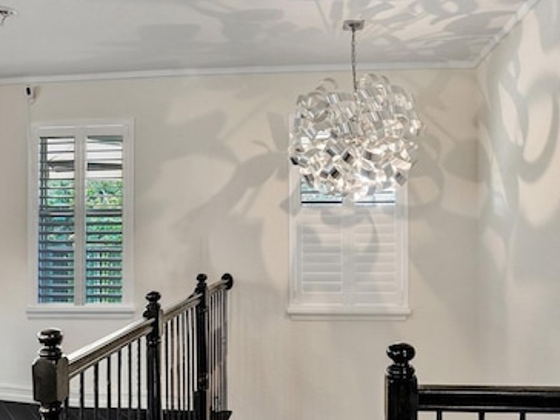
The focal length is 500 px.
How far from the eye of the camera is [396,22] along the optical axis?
322 cm

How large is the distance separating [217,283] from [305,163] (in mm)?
1387

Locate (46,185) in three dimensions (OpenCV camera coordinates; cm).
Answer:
(-200, -21, 426)

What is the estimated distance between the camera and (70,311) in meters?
4.17

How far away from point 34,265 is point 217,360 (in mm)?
1881

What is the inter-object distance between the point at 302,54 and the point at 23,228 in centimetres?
275

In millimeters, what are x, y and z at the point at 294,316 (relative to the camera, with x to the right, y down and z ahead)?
(114, 861, 4061)

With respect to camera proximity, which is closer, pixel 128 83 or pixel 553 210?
pixel 553 210

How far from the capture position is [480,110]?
3.93 m

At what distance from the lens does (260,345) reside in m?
4.09

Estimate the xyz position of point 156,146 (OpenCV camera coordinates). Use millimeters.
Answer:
(-1044, -527, 4210)

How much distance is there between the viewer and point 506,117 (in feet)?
11.1

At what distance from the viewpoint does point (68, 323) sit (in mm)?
4196

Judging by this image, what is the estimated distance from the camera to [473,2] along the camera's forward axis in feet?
9.74

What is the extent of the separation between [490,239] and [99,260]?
3.10 m

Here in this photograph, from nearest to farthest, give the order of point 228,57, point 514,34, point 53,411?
point 53,411, point 514,34, point 228,57

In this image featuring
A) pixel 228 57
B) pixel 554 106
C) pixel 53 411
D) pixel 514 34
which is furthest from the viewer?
pixel 228 57

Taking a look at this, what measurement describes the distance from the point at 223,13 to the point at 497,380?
3056 mm

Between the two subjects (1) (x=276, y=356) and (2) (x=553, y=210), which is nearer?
(2) (x=553, y=210)

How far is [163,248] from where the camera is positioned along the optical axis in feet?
13.7

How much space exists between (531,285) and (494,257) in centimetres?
62

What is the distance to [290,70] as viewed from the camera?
4123mm
